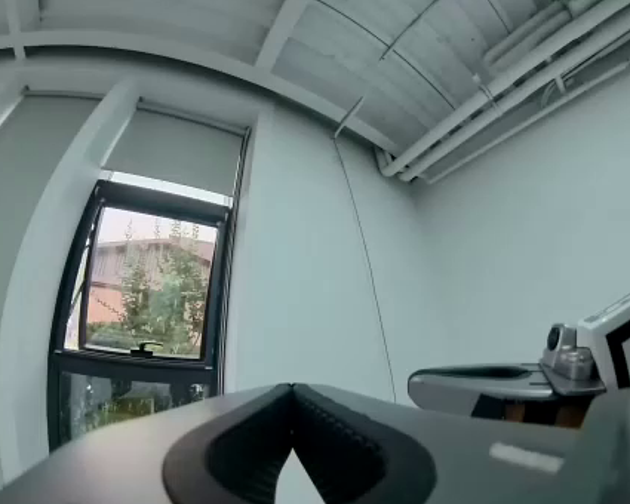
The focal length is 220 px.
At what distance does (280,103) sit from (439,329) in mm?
2009

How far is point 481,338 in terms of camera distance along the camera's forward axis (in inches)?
52.10

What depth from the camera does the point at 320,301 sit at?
1.003 metres

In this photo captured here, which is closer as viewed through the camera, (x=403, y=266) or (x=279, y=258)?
(x=279, y=258)

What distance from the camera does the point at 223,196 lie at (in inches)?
46.26

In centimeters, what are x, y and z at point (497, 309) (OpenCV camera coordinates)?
(125.8, 35.8, 129.5)

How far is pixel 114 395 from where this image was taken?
70.9 cm

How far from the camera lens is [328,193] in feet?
4.373

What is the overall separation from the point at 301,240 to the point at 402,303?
76.6 centimetres

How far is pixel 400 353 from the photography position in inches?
46.49

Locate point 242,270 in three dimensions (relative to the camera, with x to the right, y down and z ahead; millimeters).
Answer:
(-287, 71, 852)

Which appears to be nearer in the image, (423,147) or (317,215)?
(317,215)

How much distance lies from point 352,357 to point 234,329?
56.0 centimetres

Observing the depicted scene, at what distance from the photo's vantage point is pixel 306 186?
1246 millimetres

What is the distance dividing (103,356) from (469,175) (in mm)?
2594

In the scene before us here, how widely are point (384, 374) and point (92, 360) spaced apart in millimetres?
1383

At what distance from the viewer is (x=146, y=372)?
2.309ft

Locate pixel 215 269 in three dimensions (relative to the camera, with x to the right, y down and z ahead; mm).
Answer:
(-492, 79, 1044)

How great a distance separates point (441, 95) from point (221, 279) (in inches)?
80.22

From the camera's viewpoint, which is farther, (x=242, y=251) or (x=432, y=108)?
(x=432, y=108)

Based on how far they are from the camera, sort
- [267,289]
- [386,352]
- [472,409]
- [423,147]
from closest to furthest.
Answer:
[472,409] → [267,289] → [386,352] → [423,147]

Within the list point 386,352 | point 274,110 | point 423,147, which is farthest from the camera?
point 423,147

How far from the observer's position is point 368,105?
1576 millimetres
